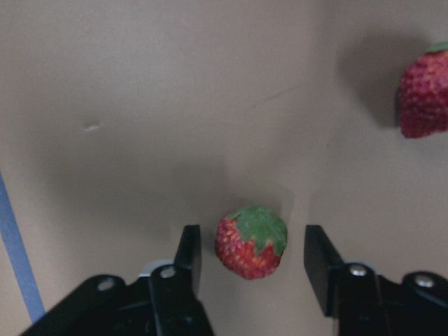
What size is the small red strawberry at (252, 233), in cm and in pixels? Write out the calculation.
True span ≈ 3.1 cm
Opposite edges: (237, 274), (262, 207)
Span in the image = sqrt((262 - 237)^2 + (274 - 207)^2) = 72 px
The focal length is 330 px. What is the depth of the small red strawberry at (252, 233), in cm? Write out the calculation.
Distance = focal length * true span / span in the image = 330 * 3.1 / 72 = 14.2 cm
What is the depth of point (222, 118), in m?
0.141
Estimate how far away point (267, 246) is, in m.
0.135
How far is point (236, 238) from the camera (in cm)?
13.7
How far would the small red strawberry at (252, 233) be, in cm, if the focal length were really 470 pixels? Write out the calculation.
Distance = focal length * true span / span in the image = 470 * 3.1 / 72 = 20.2 cm
